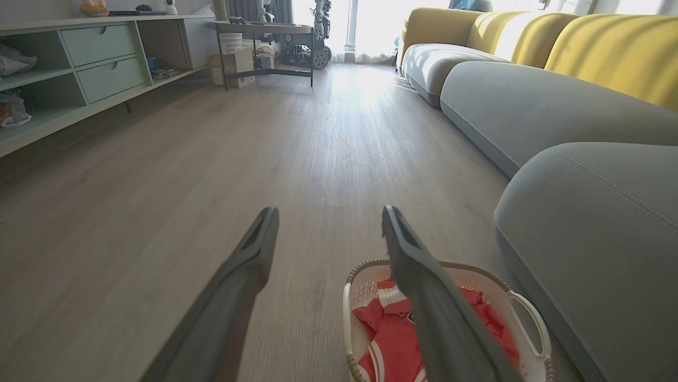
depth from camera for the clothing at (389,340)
42 centimetres

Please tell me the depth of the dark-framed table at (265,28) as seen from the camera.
191 centimetres

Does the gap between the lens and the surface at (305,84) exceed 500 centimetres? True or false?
false

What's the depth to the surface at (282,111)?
170 centimetres

